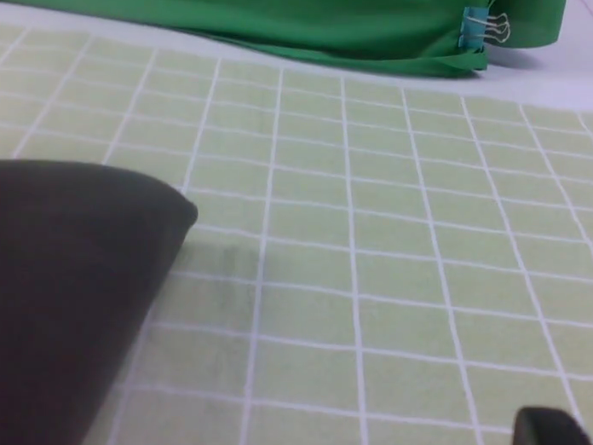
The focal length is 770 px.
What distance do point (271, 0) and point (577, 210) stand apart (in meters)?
0.31

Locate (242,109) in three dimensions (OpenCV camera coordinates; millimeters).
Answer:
(-38, -80, 557)

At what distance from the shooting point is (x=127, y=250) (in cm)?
33.4

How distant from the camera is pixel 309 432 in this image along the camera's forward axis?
12.35 inches

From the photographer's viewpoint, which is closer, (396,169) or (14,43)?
(396,169)

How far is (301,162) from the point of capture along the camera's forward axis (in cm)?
50.3

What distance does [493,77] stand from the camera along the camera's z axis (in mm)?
691

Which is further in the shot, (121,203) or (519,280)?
(519,280)

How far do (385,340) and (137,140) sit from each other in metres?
0.22

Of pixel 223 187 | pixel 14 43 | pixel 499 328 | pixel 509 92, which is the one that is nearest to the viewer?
pixel 499 328

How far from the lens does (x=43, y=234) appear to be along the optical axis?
326 millimetres

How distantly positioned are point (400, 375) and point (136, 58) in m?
0.36

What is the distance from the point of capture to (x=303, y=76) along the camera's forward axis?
62.3cm

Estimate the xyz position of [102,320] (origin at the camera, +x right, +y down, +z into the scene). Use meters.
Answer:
(-0.074, 0.038, 0.301)

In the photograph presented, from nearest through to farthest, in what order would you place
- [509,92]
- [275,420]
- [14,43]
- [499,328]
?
[275,420], [499,328], [14,43], [509,92]

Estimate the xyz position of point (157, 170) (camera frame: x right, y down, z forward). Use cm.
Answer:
(-8.3, -3.1, 46.8)

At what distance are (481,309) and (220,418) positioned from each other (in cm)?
16.0

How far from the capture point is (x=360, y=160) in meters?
0.52

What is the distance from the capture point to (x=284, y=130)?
538 mm

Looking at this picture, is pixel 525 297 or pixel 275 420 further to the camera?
pixel 525 297

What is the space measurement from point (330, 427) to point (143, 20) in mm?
444

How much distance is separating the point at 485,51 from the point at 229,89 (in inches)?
9.31

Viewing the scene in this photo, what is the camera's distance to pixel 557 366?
0.37m
